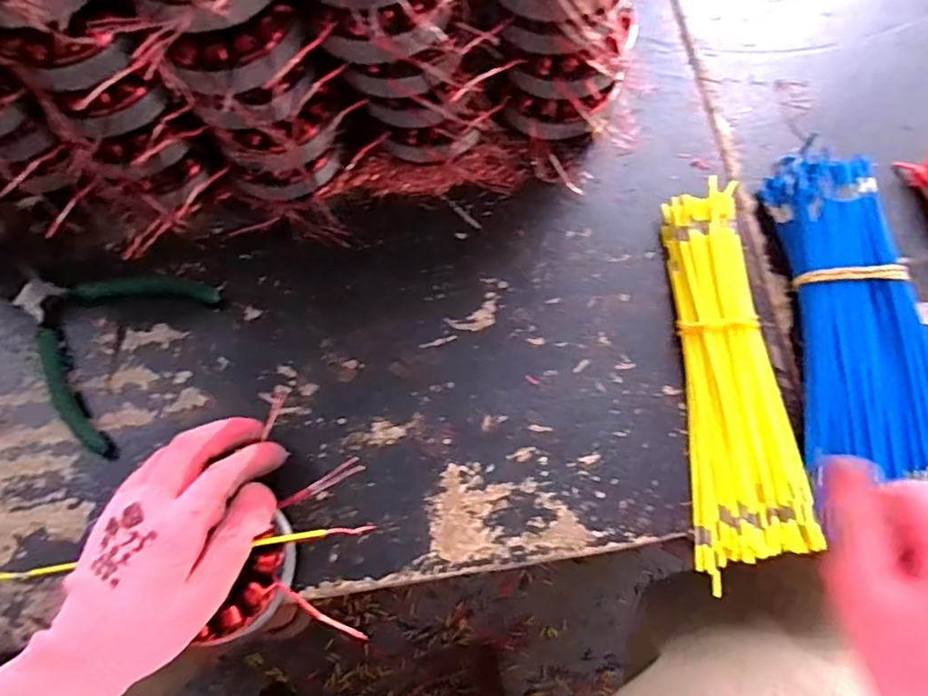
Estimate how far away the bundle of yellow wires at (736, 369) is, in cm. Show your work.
Edges: (671, 196), (761, 561)
Physical span parallel to the image plane ≈ 24.1 cm
Apparent span = sqrt((761 - 671)^2 + (561 - 196)^2) = 376 px
Focal length ≈ 600 px
Depth = focal length * physical span / apparent span = 600 * 24.1 / 376 = 38.5 cm
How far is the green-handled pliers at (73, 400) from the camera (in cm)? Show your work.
Edges: (15, 302), (224, 302)
Physical span parallel to the image plane ≈ 14.6 cm
Apparent span = 224 - 15 = 209 px
Depth = focal length * physical span / apparent span = 600 * 14.6 / 209 = 41.9 cm
